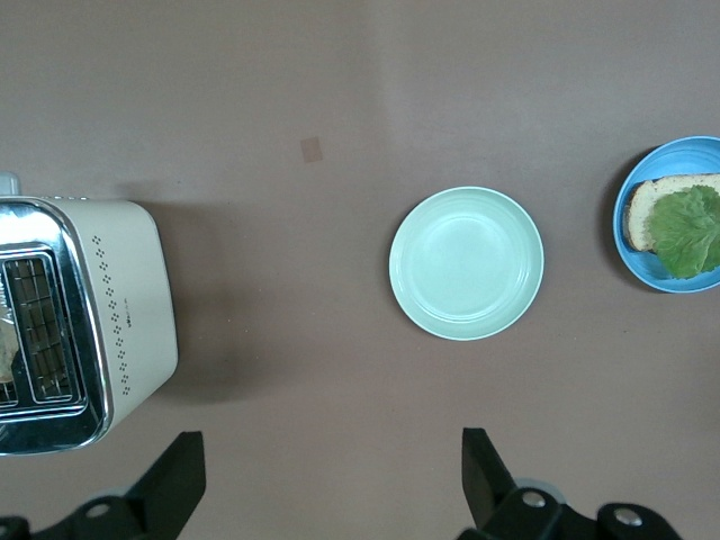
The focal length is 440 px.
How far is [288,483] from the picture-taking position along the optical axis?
63.1cm

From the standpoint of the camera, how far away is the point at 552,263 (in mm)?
583

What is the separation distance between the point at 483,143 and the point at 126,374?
0.497 m

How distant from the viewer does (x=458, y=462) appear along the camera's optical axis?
0.627 meters

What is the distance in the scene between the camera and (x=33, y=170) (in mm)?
559

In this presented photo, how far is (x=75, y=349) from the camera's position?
0.411m

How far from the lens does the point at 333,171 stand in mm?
562

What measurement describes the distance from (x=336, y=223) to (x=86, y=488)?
534 mm

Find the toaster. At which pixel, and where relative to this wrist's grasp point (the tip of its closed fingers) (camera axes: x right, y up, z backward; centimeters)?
[114,303], offset (-24.3, 3.3, -27.6)

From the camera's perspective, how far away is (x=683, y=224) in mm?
542

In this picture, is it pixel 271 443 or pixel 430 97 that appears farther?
pixel 271 443

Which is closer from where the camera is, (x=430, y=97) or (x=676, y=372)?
(x=430, y=97)

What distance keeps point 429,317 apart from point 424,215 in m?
0.135

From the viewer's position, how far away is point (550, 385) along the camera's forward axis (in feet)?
1.999

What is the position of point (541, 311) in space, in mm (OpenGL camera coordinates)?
(243, -49, -593)

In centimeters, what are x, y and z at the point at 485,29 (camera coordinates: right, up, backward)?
(15.1, 30.5, -53.7)

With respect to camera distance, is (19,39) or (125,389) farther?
(19,39)

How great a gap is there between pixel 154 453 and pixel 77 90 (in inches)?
19.70
